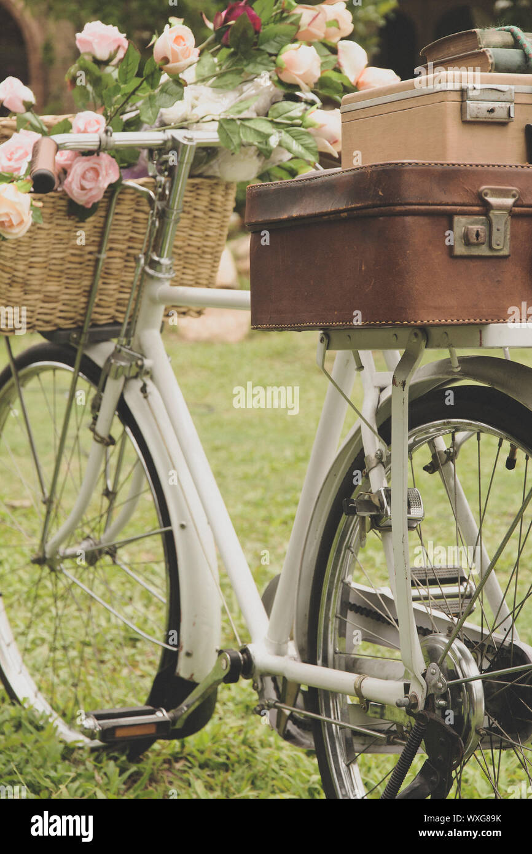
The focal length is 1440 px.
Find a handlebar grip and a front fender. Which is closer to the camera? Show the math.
Handlebar grip: pixel (43, 164), depth ≈ 154.7 cm
Front fender: pixel (183, 529), depth ≈ 182.6 cm
Compare the depths: 154.7 < 182.6
Closer to the camera: handlebar grip
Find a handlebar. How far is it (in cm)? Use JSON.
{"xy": [105, 142], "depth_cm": 167.5}
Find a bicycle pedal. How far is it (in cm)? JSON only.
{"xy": [126, 724], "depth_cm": 181.5}
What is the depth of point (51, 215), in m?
1.757
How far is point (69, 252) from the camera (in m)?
1.808
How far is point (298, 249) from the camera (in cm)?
141.9
